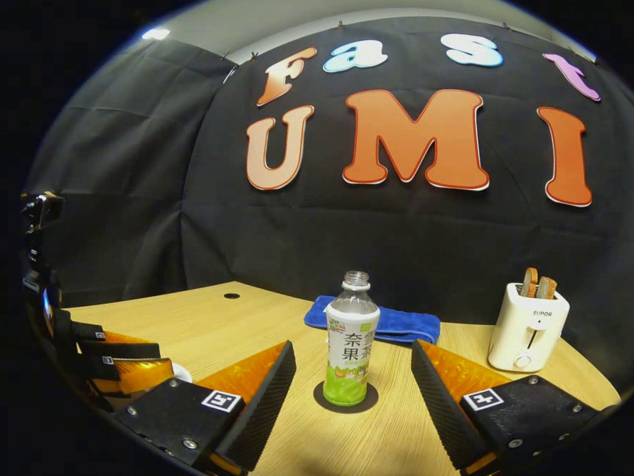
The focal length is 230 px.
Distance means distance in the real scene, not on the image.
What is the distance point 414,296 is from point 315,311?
0.824 ft

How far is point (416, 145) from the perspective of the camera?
446mm

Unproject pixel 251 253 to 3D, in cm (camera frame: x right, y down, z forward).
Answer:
(-22.6, 5.8, 75.6)

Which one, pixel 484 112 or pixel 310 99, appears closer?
pixel 484 112

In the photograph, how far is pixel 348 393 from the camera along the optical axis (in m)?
0.216

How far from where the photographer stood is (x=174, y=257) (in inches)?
33.31

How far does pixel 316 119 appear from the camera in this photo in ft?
1.953

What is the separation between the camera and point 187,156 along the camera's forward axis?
0.837 m

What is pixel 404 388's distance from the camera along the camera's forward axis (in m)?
0.257

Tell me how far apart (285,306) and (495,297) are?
0.553 metres

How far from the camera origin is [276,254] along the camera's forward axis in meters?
0.700

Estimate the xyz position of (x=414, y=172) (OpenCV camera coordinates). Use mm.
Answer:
(212, -170, 459)

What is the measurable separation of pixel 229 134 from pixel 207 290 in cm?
66.5

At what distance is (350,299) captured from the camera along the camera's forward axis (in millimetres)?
216

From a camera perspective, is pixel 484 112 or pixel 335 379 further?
pixel 484 112

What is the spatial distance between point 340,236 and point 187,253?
2.122 feet

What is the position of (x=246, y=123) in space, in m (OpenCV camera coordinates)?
(-0.281, -0.489, 0.741)

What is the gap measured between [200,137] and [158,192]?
0.323 metres

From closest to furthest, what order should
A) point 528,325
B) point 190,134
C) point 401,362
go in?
point 528,325 < point 401,362 < point 190,134

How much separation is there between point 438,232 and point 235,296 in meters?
0.619

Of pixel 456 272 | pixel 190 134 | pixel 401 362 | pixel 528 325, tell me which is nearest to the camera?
pixel 528 325

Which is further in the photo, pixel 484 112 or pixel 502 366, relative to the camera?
pixel 484 112

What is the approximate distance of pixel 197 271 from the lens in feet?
2.730
